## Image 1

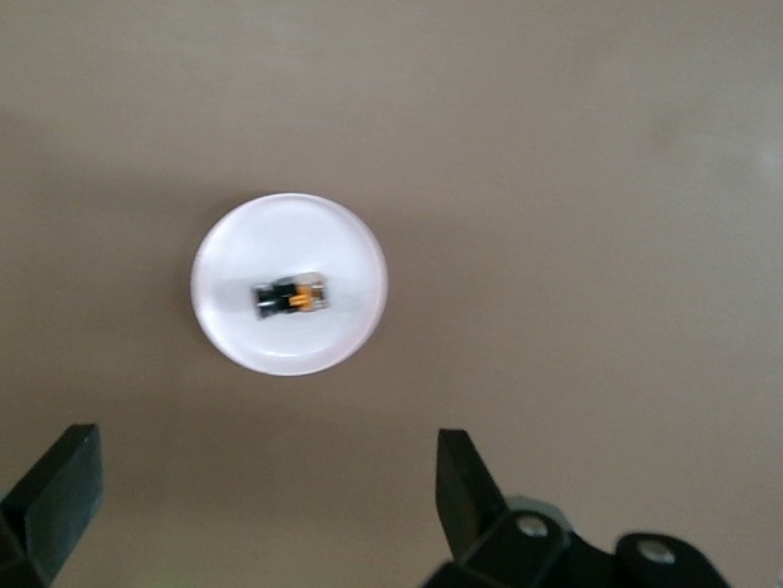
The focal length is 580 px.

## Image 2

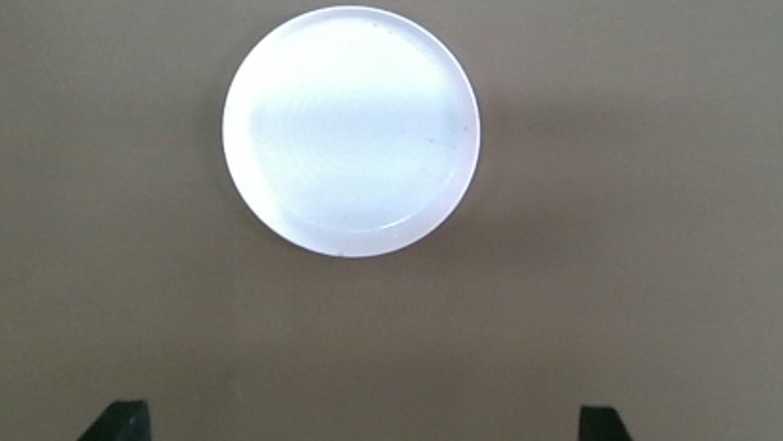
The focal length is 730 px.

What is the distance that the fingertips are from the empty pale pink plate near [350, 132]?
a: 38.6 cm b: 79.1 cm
a

